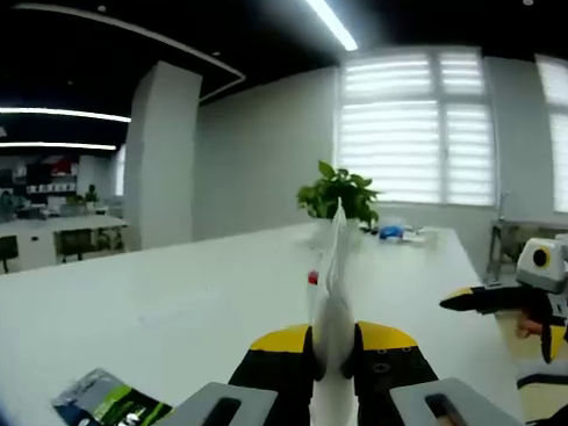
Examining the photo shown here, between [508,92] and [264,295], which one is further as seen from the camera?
[508,92]

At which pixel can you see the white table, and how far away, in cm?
(155, 308), 44.0 cm

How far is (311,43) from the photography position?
2403mm

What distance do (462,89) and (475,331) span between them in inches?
98.75

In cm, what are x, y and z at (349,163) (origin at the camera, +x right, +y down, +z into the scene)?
(67.4, -52.8, 248.4)

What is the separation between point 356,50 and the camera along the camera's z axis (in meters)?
2.337

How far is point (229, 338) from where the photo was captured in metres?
0.359

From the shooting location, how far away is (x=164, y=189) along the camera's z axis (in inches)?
99.40

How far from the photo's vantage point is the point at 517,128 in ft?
4.675

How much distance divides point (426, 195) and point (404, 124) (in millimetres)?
753

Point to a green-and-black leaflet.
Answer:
[105,414]

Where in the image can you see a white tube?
[332,313]

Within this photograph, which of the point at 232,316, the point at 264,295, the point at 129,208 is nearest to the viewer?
the point at 232,316

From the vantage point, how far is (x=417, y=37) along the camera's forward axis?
1.918 m

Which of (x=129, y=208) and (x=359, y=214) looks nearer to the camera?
(x=359, y=214)

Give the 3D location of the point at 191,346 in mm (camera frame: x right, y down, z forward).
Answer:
(-154, 204, 325)

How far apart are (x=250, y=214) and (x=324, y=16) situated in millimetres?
2413

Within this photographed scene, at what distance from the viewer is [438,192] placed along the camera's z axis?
1996 millimetres

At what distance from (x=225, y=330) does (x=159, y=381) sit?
6.50 inches

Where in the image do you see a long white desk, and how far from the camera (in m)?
[179, 313], 0.428 m

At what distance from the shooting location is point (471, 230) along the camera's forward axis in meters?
1.805
